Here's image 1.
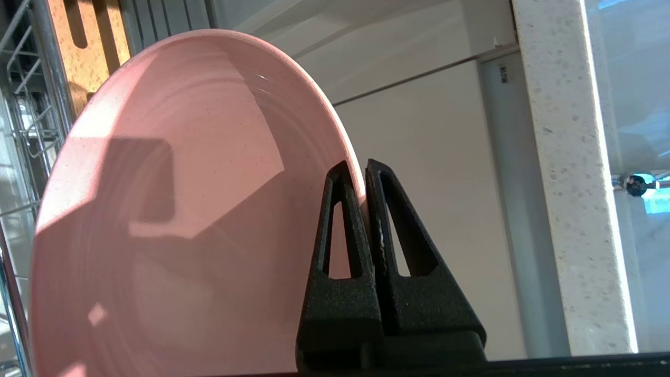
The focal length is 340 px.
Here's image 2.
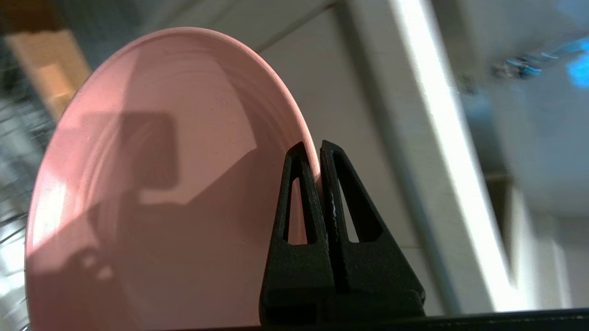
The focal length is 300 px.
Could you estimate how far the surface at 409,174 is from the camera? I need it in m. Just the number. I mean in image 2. 0.368
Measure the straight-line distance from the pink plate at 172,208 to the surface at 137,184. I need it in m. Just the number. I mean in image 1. 0.028
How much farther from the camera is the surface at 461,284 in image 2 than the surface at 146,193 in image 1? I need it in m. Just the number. 0.154
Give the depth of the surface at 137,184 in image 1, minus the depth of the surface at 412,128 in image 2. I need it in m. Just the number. -0.122
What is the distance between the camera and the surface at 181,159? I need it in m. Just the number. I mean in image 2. 0.208
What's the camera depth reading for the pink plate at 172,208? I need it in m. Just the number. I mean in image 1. 0.217
